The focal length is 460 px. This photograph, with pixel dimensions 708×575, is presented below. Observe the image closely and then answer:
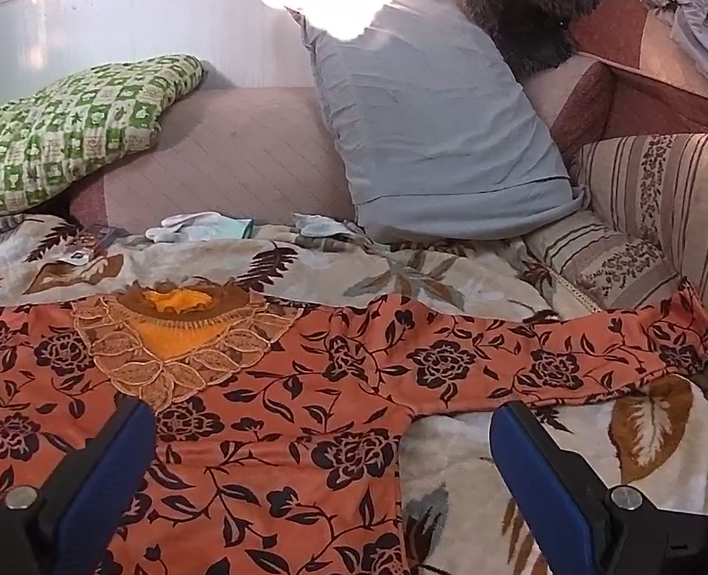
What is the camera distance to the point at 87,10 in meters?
0.777

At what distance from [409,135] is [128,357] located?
1.615ft

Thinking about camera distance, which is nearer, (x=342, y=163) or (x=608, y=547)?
(x=608, y=547)

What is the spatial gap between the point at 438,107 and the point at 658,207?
0.381 m

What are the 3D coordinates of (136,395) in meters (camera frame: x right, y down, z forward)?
(-0.216, 0.111, 0.413)

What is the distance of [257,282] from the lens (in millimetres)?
616

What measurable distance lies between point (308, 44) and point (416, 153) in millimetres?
343

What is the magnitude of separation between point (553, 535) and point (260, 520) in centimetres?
27.9

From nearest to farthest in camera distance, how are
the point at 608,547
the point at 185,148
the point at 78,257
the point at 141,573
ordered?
the point at 608,547 < the point at 141,573 < the point at 78,257 < the point at 185,148

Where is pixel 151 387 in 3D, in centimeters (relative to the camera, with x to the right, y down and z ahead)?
(-20.5, 10.4, 42.5)

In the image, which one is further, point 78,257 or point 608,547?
point 78,257

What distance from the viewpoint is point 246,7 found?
2.774ft

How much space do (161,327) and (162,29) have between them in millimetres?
747

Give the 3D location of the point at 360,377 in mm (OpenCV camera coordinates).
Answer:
(7, 90, 453)

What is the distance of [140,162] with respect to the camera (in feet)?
2.285

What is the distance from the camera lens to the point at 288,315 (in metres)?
0.550

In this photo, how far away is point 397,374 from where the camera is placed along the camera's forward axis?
1.514 feet

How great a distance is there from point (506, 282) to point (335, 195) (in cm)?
31.4

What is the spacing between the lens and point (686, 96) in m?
0.493

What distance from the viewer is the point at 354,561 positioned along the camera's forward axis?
27.9 cm

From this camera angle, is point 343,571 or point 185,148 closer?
point 343,571

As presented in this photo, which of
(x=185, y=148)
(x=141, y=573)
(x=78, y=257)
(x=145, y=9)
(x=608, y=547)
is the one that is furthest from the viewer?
(x=145, y=9)

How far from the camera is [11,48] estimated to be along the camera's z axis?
0.776 metres
